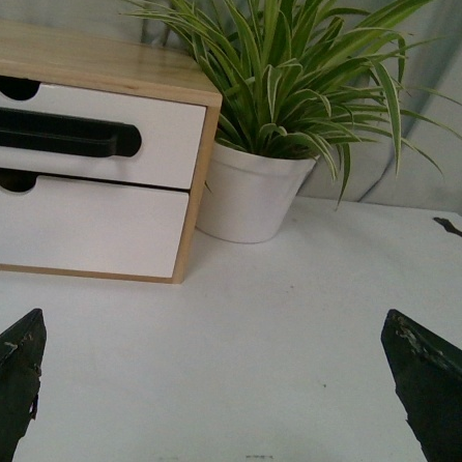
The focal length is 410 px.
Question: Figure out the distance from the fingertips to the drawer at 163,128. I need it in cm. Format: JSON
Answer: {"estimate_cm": 28.4}

